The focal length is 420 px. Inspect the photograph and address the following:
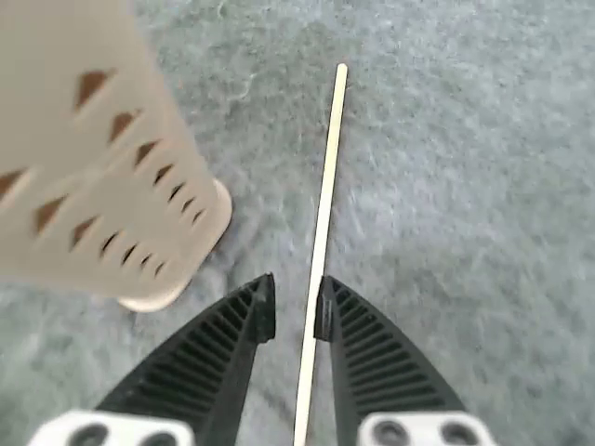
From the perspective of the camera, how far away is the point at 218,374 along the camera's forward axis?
0.296 feet

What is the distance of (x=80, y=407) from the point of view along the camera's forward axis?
0.596ft

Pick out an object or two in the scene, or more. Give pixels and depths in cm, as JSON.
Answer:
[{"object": "loose wooden chopstick", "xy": [327, 177], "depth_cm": 21.2}]

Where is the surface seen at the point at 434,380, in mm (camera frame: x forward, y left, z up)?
(87, -26, -32)

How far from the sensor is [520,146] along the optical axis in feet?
0.705

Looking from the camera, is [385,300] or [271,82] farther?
[271,82]

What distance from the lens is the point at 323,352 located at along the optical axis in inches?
7.37

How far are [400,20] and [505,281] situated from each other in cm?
15.2

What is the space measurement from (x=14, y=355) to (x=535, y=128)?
27.3 cm

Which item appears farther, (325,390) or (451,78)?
(451,78)

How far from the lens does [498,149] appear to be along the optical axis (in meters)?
0.215

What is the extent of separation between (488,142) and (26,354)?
0.243m

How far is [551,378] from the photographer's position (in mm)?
183

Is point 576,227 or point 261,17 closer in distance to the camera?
point 576,227

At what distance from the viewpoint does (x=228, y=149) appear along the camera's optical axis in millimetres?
217

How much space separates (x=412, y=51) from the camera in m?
0.232

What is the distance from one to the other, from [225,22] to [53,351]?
193mm

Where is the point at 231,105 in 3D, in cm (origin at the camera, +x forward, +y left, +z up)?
(22.5, 4.0, 6.4)
